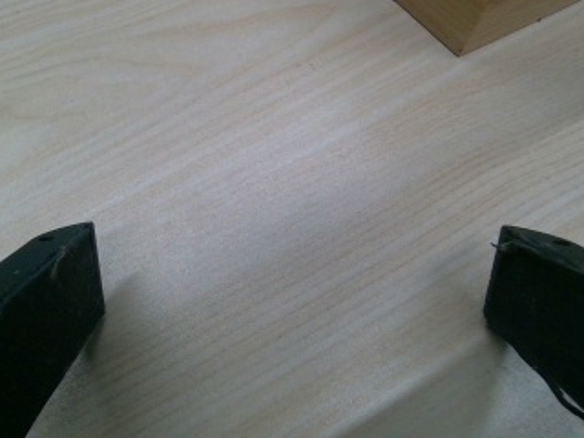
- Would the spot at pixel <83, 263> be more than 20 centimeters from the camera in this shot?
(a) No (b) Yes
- (a) No
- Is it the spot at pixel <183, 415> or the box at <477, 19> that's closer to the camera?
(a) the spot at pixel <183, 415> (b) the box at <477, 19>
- (a) the spot at pixel <183, 415>
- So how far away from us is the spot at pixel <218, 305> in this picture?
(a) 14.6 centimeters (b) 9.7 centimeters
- (b) 9.7 centimeters
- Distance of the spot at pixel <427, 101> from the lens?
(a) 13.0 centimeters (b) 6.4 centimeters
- (a) 13.0 centimeters
